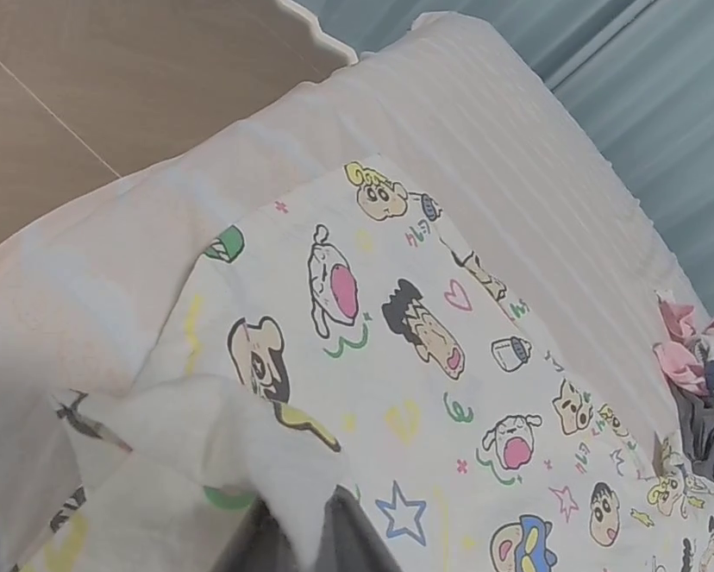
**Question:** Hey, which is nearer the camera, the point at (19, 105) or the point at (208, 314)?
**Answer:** The point at (208, 314).

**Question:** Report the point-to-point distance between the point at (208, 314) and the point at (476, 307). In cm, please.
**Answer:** 18.1 cm.

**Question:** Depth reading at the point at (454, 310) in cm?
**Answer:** 27.1 cm.

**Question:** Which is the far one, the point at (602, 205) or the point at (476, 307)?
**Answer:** The point at (602, 205).

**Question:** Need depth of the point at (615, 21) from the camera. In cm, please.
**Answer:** 108.8 cm.

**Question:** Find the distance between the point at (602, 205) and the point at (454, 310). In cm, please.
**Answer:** 63.5 cm.

